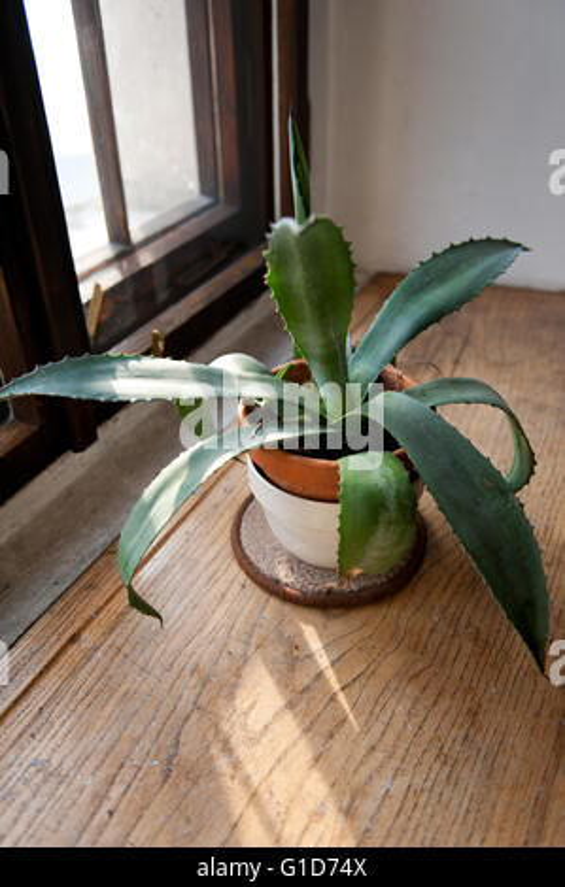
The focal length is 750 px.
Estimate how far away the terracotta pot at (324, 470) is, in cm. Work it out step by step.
Endpoints: (251, 462), (410, 462)
Physical span: about 16.0 cm
Span in the image = 410 - 251 = 159 px
Depth = focal length * physical span / span in the image = 750 * 16.0 / 159 = 75.5 cm
